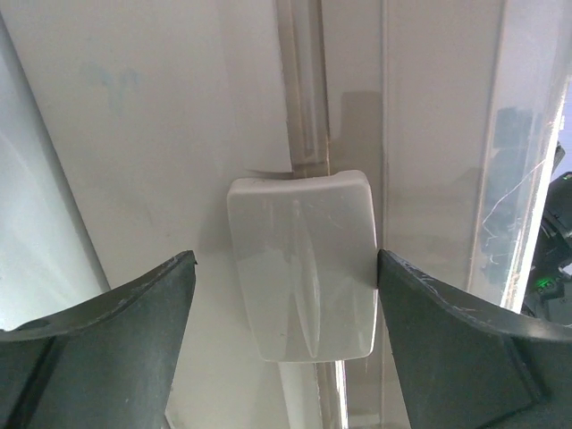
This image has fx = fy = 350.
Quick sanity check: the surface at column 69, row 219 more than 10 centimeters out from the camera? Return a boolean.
True
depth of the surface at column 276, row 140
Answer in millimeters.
~135 millimeters
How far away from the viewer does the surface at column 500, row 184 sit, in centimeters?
~14.5 centimeters
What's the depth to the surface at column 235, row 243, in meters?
~0.147 meters
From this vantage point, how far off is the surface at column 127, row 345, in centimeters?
~8.7 centimeters
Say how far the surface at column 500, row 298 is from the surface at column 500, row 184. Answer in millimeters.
~63 millimeters
